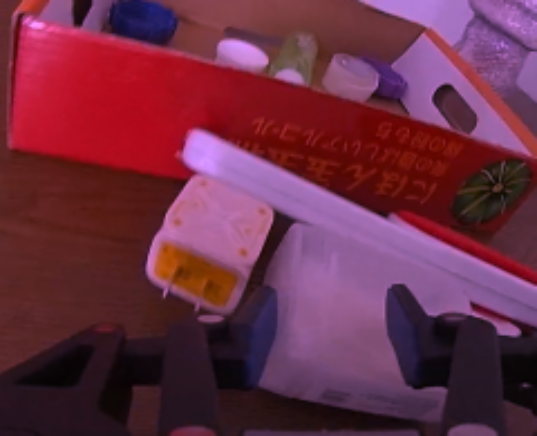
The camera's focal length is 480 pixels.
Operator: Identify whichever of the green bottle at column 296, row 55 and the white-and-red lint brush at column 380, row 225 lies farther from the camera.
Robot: The green bottle is deeper.
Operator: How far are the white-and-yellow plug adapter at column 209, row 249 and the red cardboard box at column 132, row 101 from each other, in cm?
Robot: The distance is about 7.6 centimetres.
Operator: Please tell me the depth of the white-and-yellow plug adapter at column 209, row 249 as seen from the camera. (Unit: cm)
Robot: Its depth is about 17.6 centimetres.
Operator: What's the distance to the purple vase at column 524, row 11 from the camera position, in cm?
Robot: Depth: 50.7 centimetres.
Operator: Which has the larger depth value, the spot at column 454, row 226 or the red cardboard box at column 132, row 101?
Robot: That's the spot at column 454, row 226.
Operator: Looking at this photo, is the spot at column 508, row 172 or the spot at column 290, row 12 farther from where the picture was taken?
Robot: Looks like the spot at column 290, row 12.
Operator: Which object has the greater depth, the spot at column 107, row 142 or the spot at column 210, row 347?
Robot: The spot at column 107, row 142 is the more distant one.
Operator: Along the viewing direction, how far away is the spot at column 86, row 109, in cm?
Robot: It's 19.9 centimetres away.
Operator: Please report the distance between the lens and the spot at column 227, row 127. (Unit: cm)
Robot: The depth is 21.9 centimetres.
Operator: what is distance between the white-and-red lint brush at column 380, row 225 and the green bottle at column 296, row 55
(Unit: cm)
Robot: Around 19.7 centimetres.
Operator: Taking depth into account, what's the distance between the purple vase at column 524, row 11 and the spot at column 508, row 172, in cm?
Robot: Somewhere around 37.2 centimetres.
